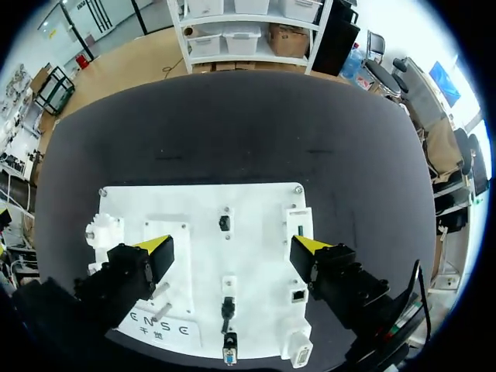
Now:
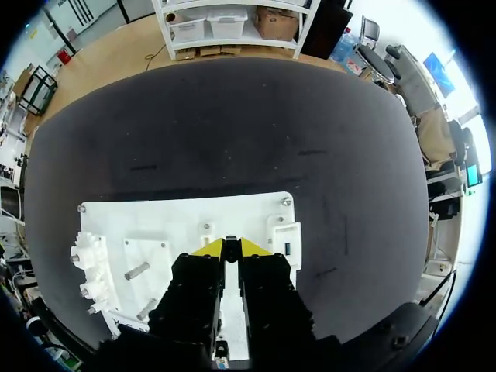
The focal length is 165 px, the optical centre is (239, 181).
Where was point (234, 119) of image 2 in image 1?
[252, 121]
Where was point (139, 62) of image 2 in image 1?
[157, 72]
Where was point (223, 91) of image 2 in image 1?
[243, 97]
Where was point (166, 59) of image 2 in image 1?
[183, 72]
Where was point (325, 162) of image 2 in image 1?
[332, 160]
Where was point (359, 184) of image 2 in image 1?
[364, 181]
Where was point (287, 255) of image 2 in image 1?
[300, 236]
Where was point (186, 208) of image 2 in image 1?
[207, 192]
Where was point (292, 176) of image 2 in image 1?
[303, 170]
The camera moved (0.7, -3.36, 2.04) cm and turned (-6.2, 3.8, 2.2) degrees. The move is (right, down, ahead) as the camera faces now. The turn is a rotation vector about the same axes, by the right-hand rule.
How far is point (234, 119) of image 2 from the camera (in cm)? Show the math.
Same point in image 1: (252, 121)
Lens distortion: small
With the camera's turn undone = (252, 121) rotated by (6.2, -3.8, -2.2) degrees = (239, 100)
Parallax in y = 100 - 119 = -19 px
Pixels from centre = 100 - 181 = -81 px
Depth = (focal length × move down - pixels from centre × move ahead) / parallax = (165 × (-3.36) - (-81) × 2.04) / (-19) = (-554.4 - (-165.24)) / (-19) = -389.16 / (-19) = 20.5 cm
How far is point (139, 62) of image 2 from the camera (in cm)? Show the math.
Same point in image 1: (157, 72)
Lens distortion: too large to triangulate
Depth ≈ 98.5 cm
